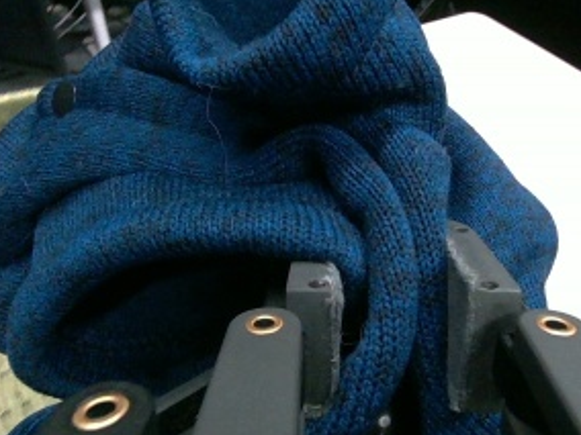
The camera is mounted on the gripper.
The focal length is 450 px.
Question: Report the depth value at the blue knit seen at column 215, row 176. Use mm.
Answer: about 99 millimetres

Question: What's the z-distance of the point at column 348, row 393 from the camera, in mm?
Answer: about 80 millimetres

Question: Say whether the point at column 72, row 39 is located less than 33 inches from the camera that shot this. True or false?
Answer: false

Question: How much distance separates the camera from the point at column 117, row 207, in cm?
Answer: about 9.5 centimetres

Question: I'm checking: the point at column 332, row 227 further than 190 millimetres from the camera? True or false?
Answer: false

